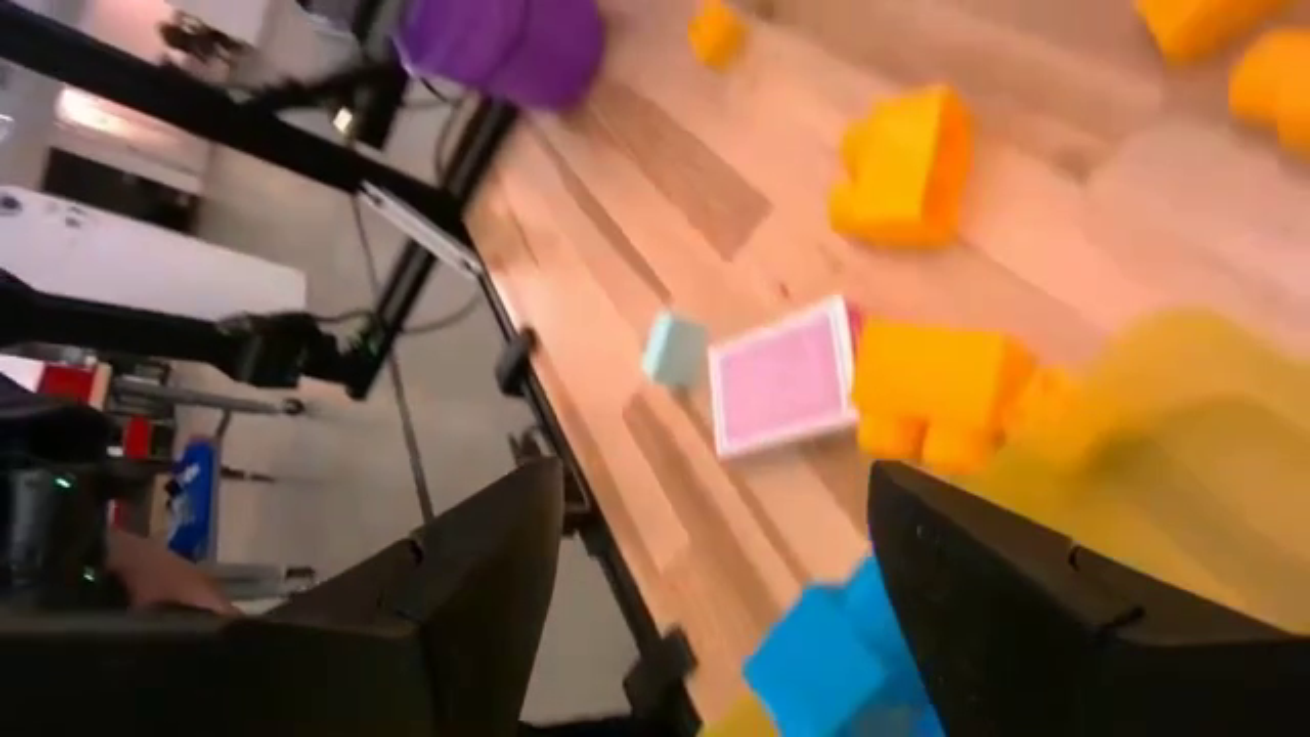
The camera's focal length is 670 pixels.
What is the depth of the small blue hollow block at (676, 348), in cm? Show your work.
Physical span: about 4.1 cm
Edges: (665, 383), (686, 321)
Span in the image = sqrt((686 - 665)^2 + (383 - 321)^2) = 65 px
Depth = focal length * physical span / span in the image = 670 * 4.1 / 65 = 42.3 cm
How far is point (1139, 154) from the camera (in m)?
0.266
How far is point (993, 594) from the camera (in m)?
0.073
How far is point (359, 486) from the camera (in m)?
3.042
